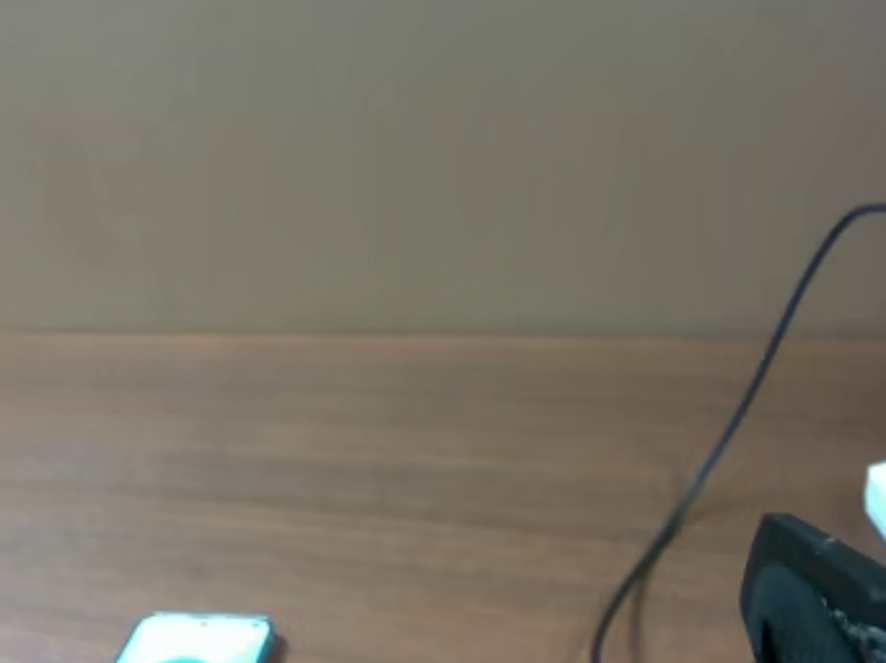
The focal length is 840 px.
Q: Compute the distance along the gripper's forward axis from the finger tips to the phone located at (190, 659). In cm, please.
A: 18.7 centimetres
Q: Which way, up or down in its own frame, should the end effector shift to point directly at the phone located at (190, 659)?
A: down
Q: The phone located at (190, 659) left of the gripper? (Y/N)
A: Y
